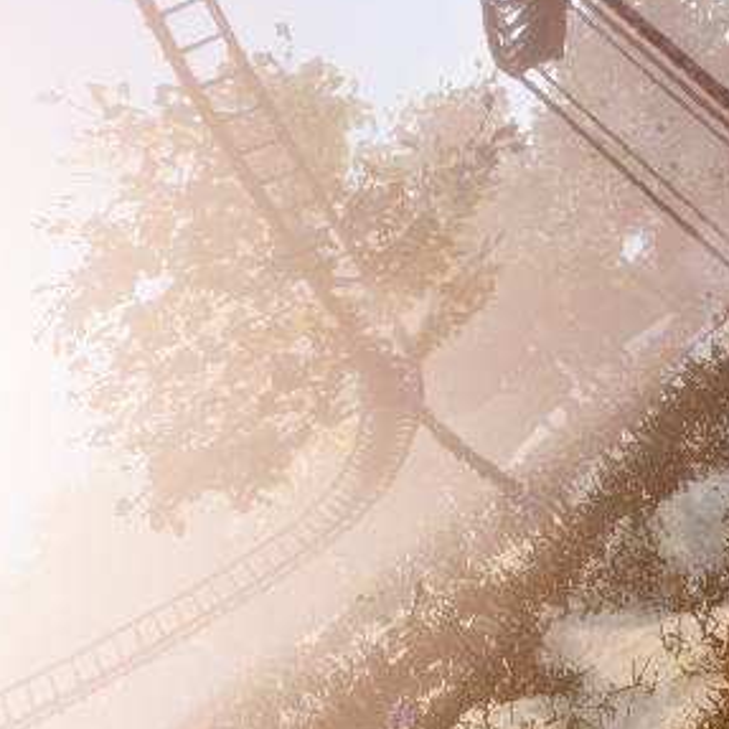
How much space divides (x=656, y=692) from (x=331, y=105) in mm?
23385

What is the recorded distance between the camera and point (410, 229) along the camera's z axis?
85.6ft

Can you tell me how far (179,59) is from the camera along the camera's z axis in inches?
788

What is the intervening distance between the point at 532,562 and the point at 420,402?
12.2 m

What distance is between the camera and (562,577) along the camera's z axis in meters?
13.3

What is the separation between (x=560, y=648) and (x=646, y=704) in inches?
114

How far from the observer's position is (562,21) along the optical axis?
1499 centimetres

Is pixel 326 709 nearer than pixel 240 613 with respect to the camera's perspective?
Yes

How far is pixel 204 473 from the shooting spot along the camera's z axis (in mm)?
25895

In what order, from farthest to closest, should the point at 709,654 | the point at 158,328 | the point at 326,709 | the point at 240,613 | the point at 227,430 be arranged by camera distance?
the point at 240,613
the point at 227,430
the point at 158,328
the point at 326,709
the point at 709,654

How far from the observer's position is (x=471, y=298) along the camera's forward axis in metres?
31.7

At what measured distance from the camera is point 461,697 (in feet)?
37.1

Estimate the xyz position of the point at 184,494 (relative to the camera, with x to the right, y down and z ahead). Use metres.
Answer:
(-5.08, 3.75, 26.69)

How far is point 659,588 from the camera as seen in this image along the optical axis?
39.4 feet

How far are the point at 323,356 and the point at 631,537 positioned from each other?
14.2 meters

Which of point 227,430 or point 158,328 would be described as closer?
point 158,328

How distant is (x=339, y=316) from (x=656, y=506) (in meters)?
13.2

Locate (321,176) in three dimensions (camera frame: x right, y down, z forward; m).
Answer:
(-1.17, -5.90, 25.59)

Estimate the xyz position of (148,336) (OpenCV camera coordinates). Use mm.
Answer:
(-5670, -909, 24320)

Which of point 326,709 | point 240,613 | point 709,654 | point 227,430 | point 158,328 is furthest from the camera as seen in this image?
point 240,613

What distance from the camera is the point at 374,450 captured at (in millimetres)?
34444

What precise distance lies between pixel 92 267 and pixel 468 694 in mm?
19297
